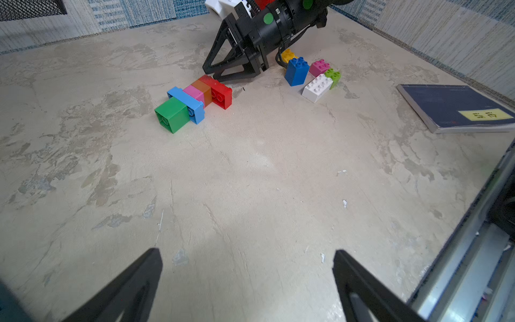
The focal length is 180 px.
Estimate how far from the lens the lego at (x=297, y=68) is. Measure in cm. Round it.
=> 35
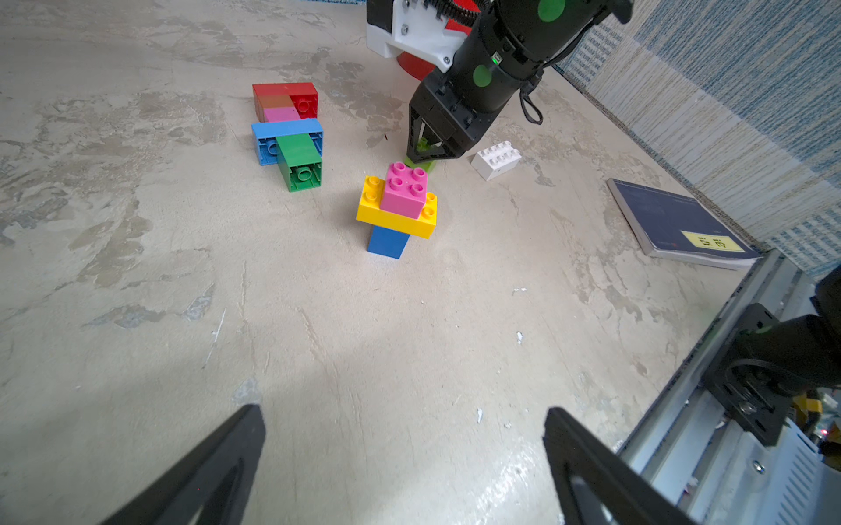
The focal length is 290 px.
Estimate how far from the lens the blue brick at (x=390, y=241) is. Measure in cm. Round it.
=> 26
